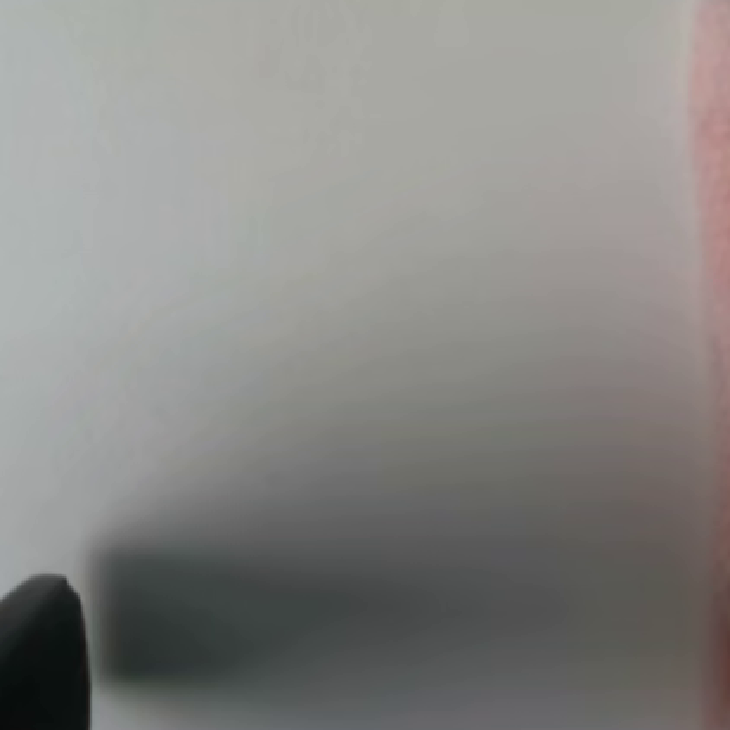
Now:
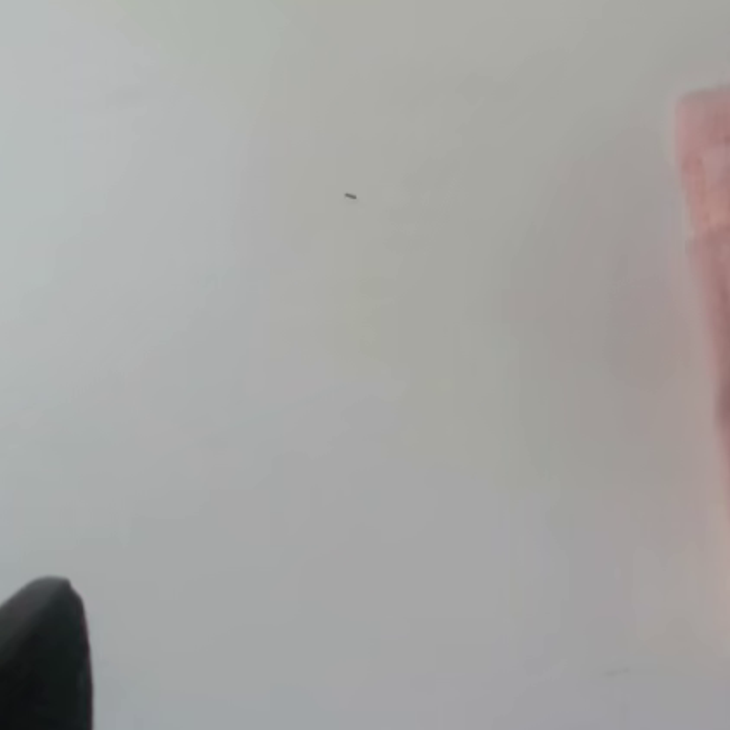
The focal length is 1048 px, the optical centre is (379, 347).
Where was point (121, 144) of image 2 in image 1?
out of view
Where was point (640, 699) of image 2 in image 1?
out of view
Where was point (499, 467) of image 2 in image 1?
out of view
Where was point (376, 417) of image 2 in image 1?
hidden
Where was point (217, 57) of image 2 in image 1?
out of view
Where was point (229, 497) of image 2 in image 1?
out of view
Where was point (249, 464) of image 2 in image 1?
out of view
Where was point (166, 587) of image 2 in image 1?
out of view
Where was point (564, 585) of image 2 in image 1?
out of view
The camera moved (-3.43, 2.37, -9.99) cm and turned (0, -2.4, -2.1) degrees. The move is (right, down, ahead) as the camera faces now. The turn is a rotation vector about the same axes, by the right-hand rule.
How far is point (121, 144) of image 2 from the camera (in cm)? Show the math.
Same point in image 1: out of view, so can't triangulate
Estimated depth ≈ 20.3 cm
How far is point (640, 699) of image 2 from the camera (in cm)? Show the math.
Same point in image 1: out of view, so can't triangulate
Estimated depth ≈ 22.6 cm
